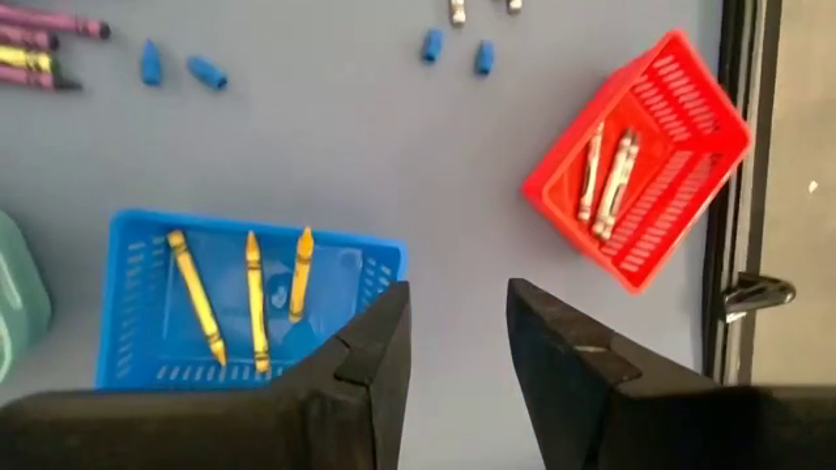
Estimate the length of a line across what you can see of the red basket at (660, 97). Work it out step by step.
True size ≈ 15.2 cm
Edges: (575, 245), (712, 78)
Size in the image = √((712 − 575)² + (245 − 78)²) = 216 px
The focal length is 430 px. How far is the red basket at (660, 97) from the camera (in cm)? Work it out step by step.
Depth = focal length × true size / size in the image = 430 × 15.2 / 216 = 30.3 cm
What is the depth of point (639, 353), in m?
0.067
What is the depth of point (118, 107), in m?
0.247
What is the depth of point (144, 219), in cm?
20.8
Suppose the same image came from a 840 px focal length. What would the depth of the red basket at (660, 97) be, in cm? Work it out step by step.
Depth = focal length × true size / size in the image = 840 × 15.2 / 216 = 59.1 cm
